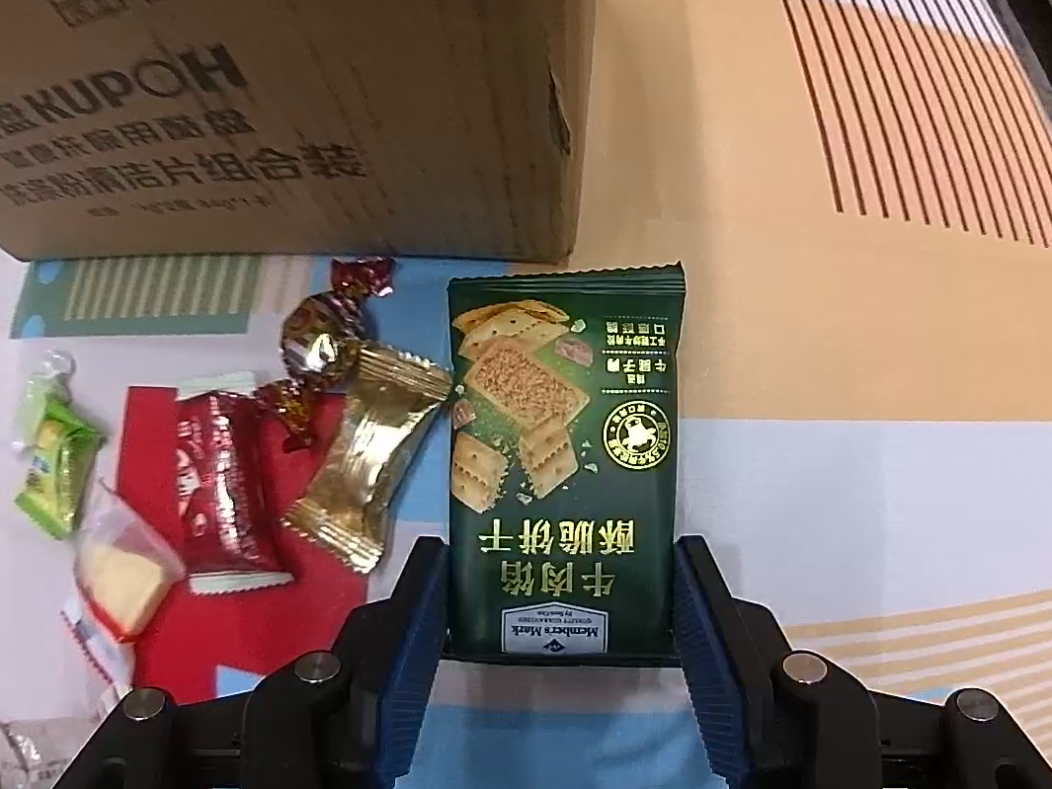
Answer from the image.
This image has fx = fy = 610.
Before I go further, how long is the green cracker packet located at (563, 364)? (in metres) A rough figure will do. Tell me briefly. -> It's about 0.08 m long.
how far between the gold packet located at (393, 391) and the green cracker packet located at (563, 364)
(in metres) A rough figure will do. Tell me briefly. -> Just about 0.06 m.
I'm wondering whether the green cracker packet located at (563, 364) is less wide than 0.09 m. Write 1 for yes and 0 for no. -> 1
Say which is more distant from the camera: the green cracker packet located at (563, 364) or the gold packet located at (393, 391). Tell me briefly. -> That would be the gold packet.
